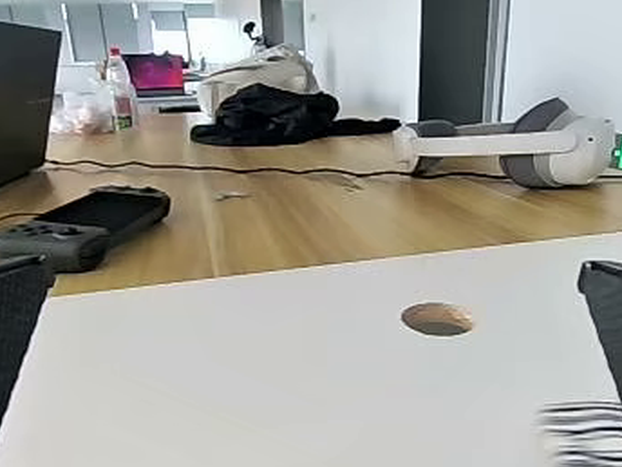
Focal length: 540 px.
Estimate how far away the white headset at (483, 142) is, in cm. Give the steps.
Physical size: about 27.5 cm
Edges: (395, 142), (613, 142)
Size in pixels = 613 - 395 = 218 px
Depth = focal length * physical size / size in pixels = 540 * 27.5 / 218 = 68.1 cm
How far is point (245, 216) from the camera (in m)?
0.632
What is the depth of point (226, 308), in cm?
39.1
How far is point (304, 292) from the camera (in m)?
0.413
